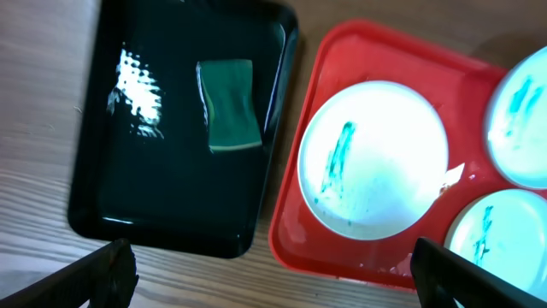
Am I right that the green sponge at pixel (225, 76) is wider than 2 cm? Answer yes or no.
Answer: Yes.
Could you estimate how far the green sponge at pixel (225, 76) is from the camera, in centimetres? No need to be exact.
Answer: 28 cm.
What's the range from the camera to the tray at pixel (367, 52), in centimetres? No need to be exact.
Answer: 32 cm.
